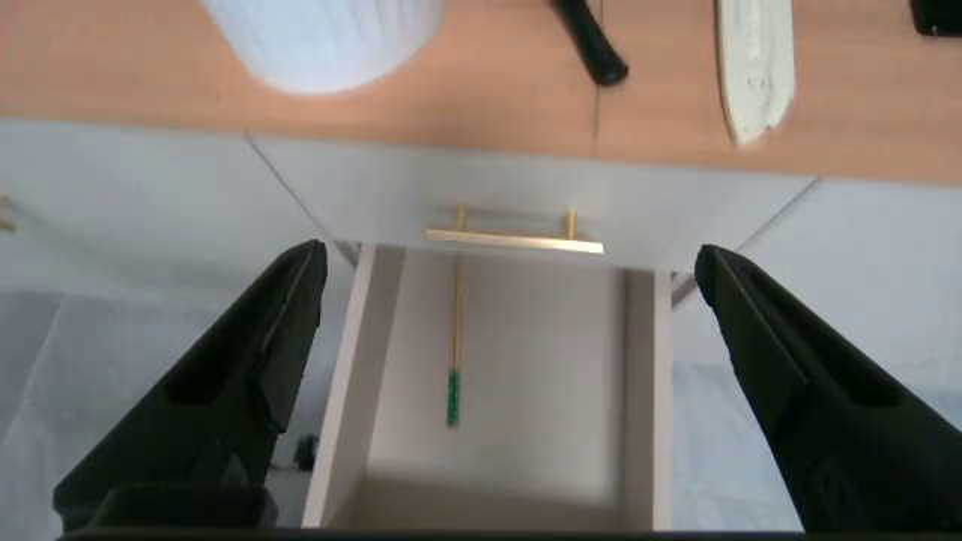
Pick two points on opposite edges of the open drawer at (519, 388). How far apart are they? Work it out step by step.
True span: about 35.4 cm
Endpoints: (333, 386), (669, 390)
Apparent span = sqrt((669 - 333)^2 + (390 - 386)^2) = 336 px
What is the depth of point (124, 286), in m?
0.716
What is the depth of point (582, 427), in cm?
63.0
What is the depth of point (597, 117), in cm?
30.8
